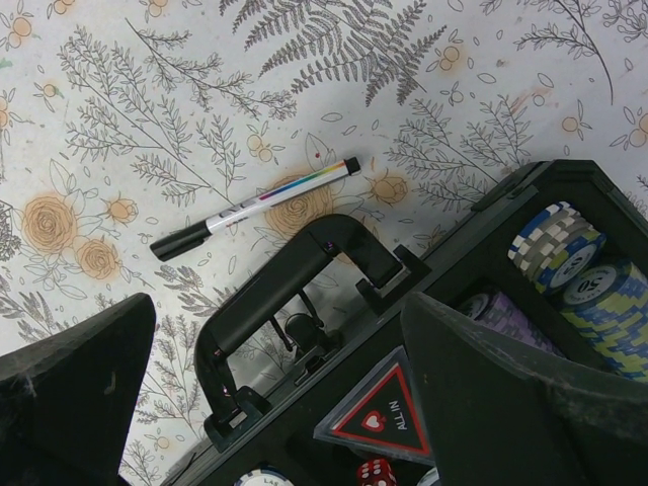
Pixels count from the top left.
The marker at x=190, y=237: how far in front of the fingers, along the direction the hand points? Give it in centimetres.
10
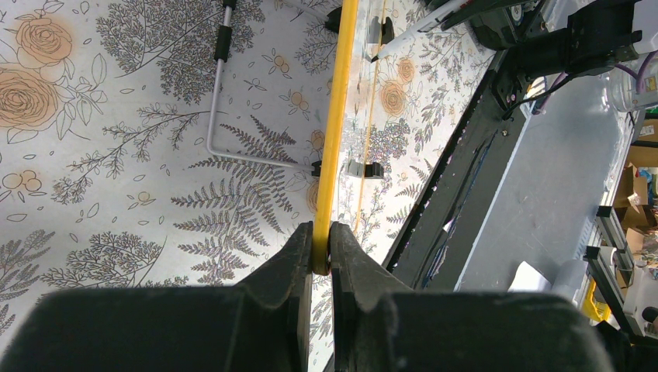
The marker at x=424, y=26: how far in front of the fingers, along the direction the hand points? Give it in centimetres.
15
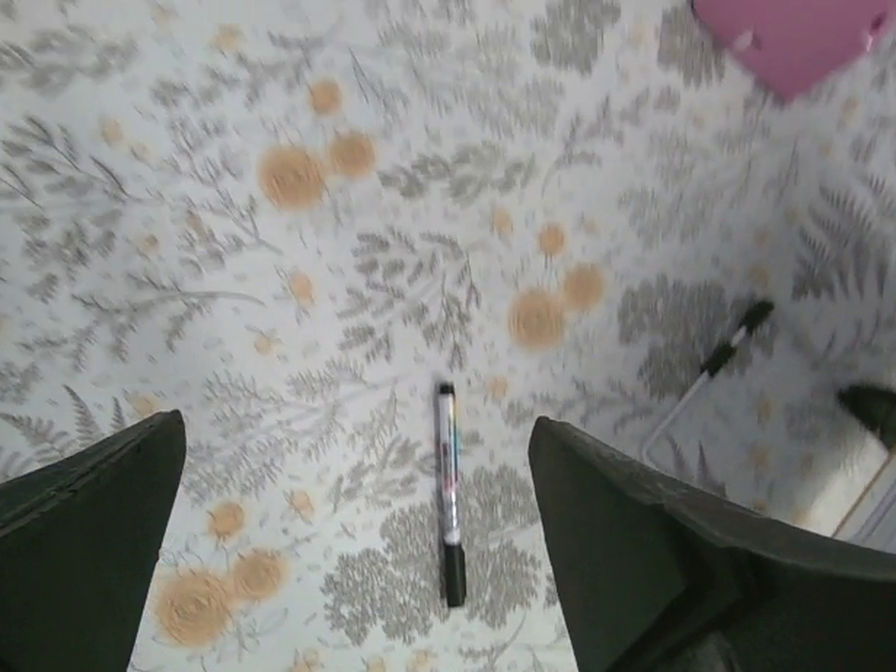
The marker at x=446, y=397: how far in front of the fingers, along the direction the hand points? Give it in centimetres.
16
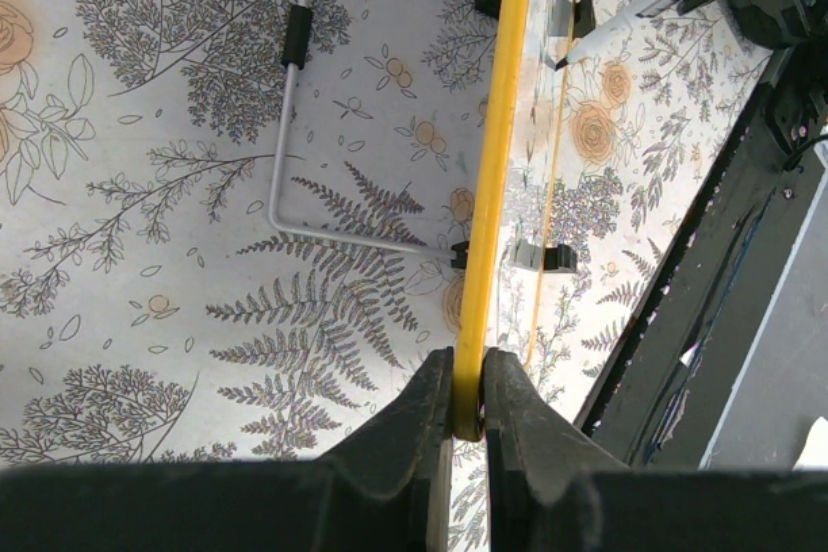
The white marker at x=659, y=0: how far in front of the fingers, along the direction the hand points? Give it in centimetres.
15
